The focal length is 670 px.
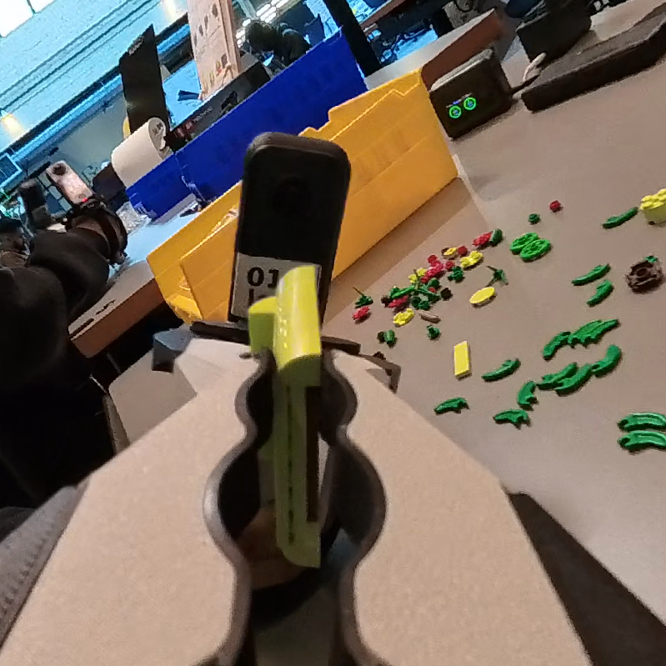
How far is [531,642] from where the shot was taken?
0.230 ft

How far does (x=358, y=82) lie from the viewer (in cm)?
101.6

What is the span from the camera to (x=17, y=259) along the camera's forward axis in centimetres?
108.5

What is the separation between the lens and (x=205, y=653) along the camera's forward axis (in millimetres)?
66

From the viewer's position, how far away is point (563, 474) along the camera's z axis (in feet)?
0.844

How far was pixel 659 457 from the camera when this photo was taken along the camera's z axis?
9.39 inches

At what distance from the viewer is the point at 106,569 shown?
0.077m

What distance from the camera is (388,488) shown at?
0.093 meters
